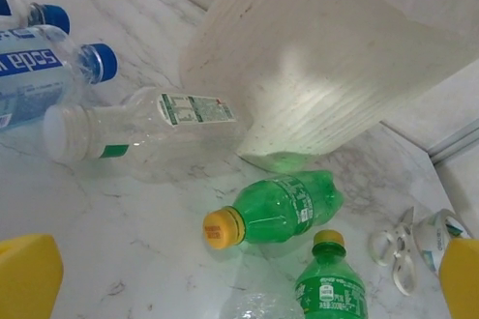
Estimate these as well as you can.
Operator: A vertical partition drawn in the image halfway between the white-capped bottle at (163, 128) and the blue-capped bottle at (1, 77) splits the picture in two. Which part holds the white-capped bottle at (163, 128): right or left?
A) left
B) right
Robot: B
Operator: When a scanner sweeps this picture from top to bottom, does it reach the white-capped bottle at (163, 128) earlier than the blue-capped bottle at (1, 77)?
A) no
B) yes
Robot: A
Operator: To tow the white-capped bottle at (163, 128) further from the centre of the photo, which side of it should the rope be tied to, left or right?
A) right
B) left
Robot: B
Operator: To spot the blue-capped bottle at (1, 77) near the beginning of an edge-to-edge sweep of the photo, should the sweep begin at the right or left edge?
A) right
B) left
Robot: B
